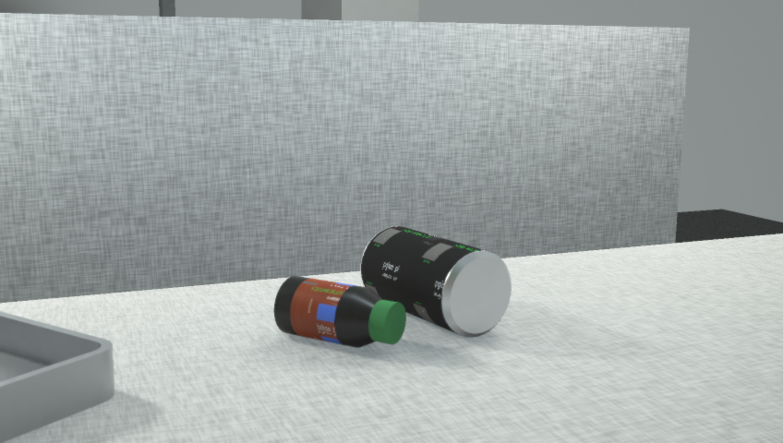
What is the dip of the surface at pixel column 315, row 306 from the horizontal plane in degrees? approximately 66 degrees
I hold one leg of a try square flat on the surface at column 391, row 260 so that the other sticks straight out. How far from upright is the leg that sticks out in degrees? approximately 63 degrees
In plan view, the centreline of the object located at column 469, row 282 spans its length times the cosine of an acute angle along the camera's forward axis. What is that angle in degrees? approximately 33 degrees
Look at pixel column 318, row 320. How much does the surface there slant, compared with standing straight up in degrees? approximately 2 degrees
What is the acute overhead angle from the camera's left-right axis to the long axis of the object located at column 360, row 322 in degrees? approximately 31 degrees
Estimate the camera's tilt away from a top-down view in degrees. approximately 79 degrees
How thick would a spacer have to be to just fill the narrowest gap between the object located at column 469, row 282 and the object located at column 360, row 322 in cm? approximately 3 centimetres
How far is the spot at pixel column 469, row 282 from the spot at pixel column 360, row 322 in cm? approximately 9 centimetres
